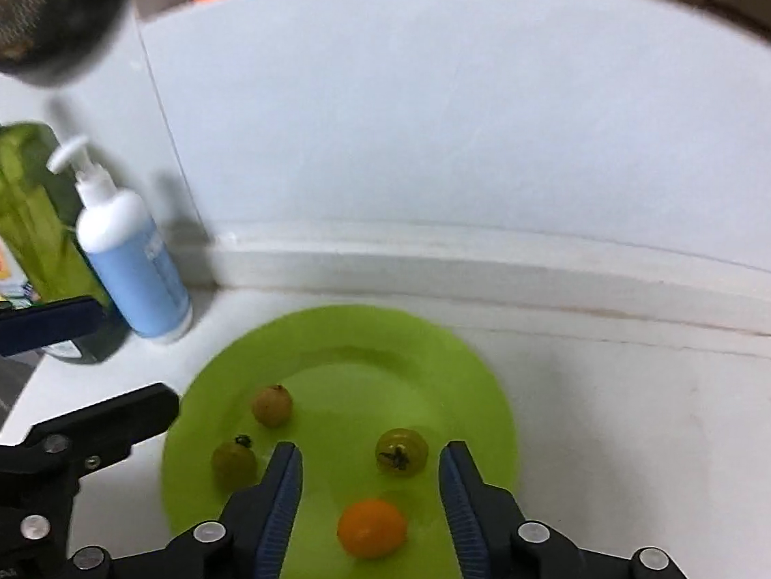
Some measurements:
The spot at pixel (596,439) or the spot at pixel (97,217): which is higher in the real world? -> The spot at pixel (97,217).
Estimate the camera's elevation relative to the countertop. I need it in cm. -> 23.8 cm.
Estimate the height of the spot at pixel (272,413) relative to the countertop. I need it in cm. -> 2.1 cm.
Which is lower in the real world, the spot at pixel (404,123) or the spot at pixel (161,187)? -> The spot at pixel (161,187).
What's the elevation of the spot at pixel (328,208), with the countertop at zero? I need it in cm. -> 7.2 cm.
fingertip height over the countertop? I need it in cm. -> 11.7 cm.
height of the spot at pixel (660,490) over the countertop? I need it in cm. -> 0.0 cm.
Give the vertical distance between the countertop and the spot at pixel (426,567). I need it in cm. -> 1.6 cm.
